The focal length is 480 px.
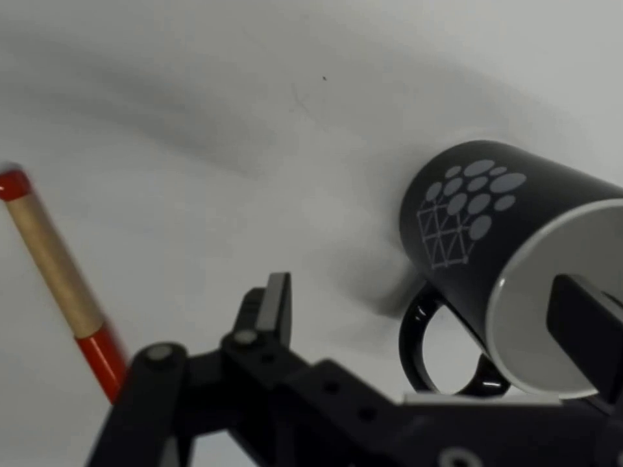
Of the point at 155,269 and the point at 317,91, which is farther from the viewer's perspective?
the point at 155,269

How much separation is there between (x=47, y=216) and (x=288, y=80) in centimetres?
13.0

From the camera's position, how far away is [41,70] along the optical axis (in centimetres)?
20.8

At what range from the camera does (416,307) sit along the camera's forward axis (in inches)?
9.94

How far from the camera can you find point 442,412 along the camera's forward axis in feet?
0.300

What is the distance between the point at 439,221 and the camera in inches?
8.08

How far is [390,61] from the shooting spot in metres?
0.223

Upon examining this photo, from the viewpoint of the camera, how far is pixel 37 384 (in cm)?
26.1

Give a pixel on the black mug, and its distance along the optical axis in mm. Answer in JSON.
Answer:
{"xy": [519, 214], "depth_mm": 164}

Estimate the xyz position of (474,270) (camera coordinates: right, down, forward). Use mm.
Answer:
(59, 13, 170)

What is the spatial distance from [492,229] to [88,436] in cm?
25.0

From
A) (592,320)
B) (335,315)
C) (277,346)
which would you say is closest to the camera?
(277,346)

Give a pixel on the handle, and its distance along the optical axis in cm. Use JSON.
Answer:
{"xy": [412, 344], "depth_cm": 24.9}

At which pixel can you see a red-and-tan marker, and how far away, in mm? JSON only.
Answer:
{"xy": [50, 259], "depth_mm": 228}

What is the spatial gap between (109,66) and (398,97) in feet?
0.431

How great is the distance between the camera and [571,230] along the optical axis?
0.225m

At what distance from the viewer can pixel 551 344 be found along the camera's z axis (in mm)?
204

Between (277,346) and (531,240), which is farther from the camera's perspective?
(531,240)

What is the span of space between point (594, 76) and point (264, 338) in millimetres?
223

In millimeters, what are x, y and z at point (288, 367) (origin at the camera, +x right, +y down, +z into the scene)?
(-5, 29, 104)
